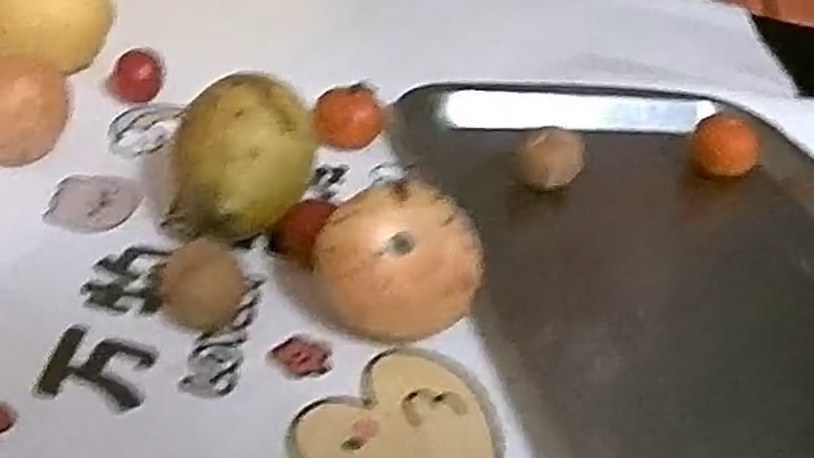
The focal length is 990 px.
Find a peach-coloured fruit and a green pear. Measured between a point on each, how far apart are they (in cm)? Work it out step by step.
Peach-coloured fruit: at (401, 258), depth ≈ 29.9 cm
Green pear: at (244, 152), depth ≈ 33.2 cm
Gap in the image plane ≈ 6.2 cm
Depth gap = 33.2 - 29.9 = 3.3 cm
Straight-line distance = √(gap in the image plane² + depth gap²) = √(6.2² + 3.3²) = 7.0 cm
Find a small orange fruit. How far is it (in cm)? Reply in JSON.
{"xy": [724, 145], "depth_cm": 44.0}
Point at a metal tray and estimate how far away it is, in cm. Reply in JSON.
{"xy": [754, 329], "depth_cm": 34.6}
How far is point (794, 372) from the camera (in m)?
0.33
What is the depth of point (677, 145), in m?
0.47
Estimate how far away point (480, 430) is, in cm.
28.7
